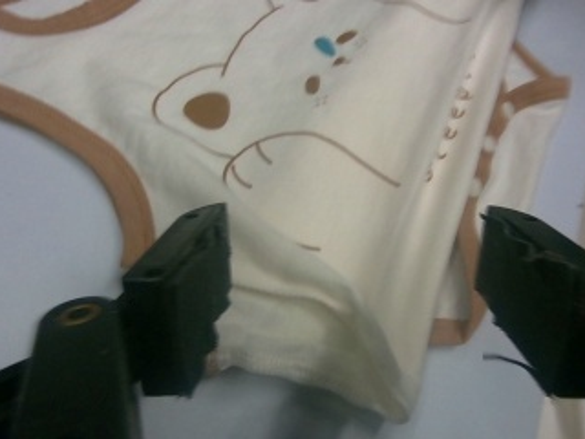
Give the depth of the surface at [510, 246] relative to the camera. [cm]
8.4 cm
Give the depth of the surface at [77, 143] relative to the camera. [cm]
16.4 cm
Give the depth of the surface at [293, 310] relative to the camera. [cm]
14.1 cm
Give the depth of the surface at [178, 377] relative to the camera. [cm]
7.2 cm
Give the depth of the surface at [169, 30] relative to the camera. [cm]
20.3 cm
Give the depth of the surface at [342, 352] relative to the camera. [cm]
13.6 cm
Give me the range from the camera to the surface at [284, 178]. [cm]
16.6 cm
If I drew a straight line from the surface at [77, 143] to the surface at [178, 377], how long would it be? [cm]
12.7 cm
